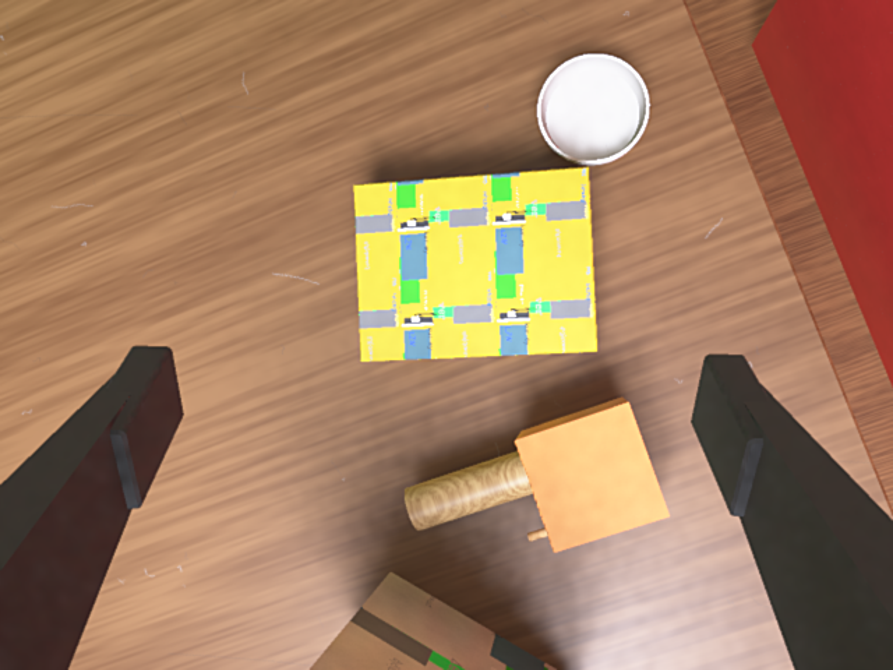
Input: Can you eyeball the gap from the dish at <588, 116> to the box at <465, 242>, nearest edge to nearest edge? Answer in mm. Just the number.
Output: 8
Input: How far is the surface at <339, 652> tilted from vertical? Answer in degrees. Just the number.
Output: 0
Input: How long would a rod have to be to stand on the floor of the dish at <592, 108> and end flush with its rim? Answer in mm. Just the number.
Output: 13
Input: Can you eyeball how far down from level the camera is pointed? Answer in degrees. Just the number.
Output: 81
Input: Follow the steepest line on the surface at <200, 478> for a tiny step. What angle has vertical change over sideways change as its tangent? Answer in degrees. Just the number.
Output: 0
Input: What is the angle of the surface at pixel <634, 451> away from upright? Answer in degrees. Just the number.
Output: 90
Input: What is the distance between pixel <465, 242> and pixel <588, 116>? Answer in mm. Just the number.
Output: 109
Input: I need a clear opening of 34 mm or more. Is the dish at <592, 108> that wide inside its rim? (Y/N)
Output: Y.
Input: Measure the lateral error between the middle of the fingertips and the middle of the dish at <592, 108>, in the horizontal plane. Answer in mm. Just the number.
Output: 150
